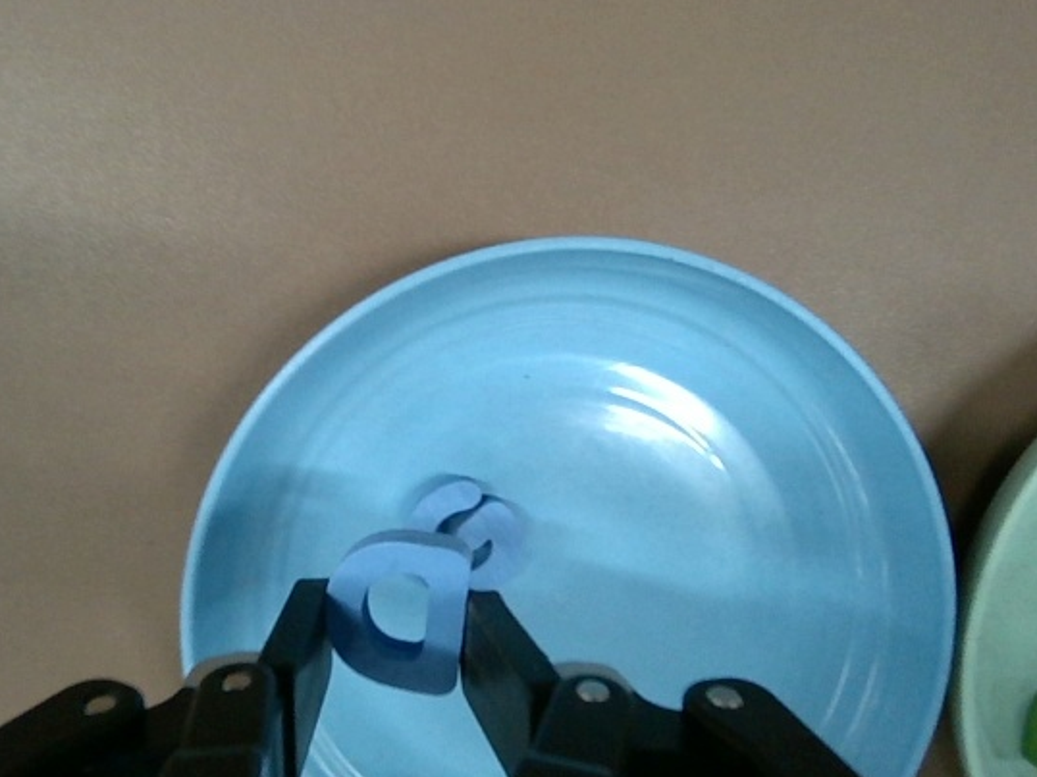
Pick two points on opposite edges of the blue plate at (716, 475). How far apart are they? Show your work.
Physical size ≈ 18.2 cm
Edges: (242, 423), (951, 556)
Size in pixels = √((951 − 242)² + (556 − 423)²) = 721 px
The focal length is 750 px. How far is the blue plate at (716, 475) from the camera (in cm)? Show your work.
Distance = focal length × physical size / size in pixels = 750 × 18.2 / 721 = 18.9 cm
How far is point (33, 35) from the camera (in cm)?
19.9
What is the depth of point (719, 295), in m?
0.190
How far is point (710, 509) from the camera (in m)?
0.211
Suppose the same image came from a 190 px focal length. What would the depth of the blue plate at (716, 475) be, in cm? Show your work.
Distance = focal length × physical size / size in pixels = 190 × 18.2 / 721 = 4.8 cm
